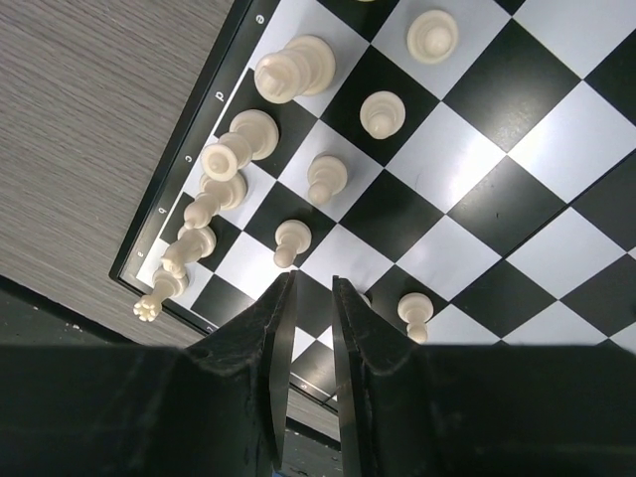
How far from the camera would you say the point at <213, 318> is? 0.210m.
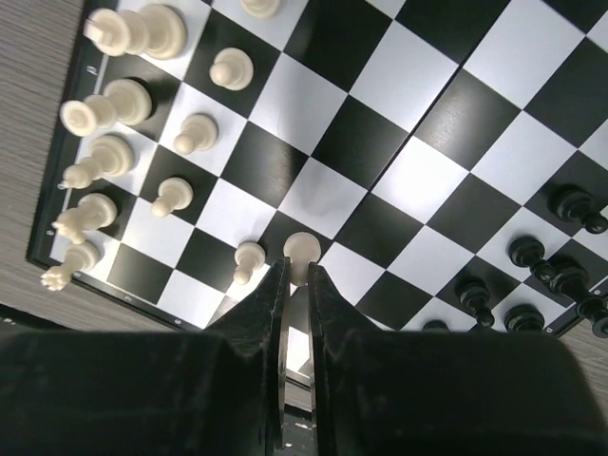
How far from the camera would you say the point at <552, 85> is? 0.146m.
